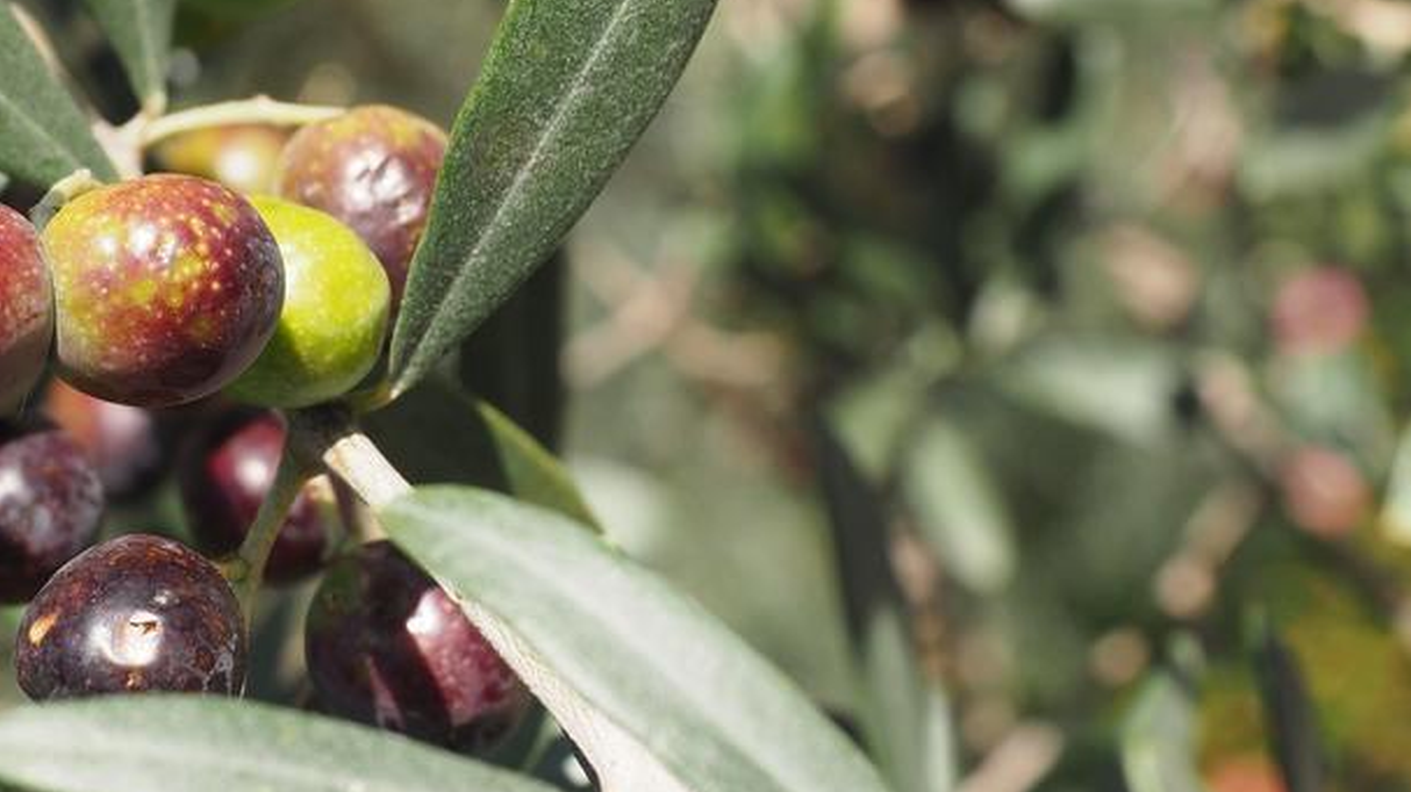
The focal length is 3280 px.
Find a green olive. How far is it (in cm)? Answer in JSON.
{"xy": [317, 310], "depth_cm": 24.7}
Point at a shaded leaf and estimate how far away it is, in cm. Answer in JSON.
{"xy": [314, 790], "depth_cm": 21.0}
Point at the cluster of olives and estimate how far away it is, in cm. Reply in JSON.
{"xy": [163, 602], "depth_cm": 23.1}
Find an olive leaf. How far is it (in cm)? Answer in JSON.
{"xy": [600, 33], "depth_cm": 24.5}
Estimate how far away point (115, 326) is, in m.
0.236
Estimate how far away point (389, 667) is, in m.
0.253
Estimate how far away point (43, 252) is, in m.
0.244
